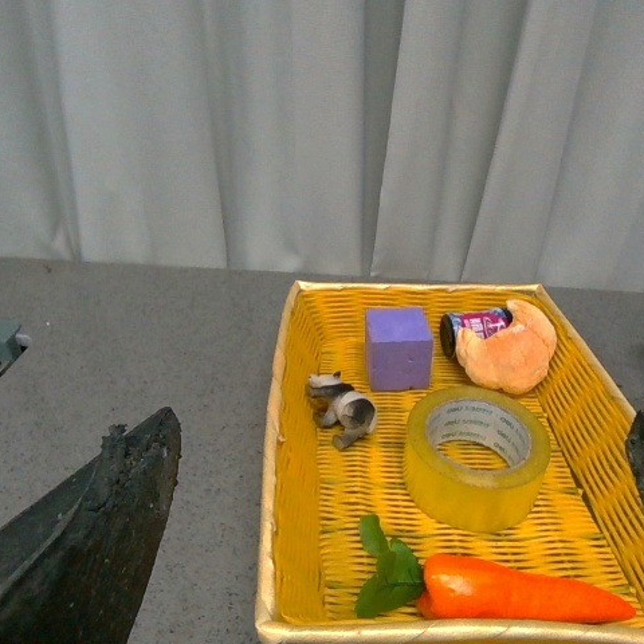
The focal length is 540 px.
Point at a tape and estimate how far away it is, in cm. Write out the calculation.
Location: (474, 499)
Endpoints: (407, 437), (541, 481)
Apparent size = √((541 - 407)² + (481 - 437)²) = 141 px
Actual size ≈ 9.9 cm
Depth = focal length · actual size / apparent size = 540 · 9.9 / 141 = 37.9 cm
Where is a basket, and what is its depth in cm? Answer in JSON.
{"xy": [586, 530], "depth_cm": 39.9}
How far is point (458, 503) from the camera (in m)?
0.383
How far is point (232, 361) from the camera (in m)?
0.568
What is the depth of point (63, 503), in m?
0.072
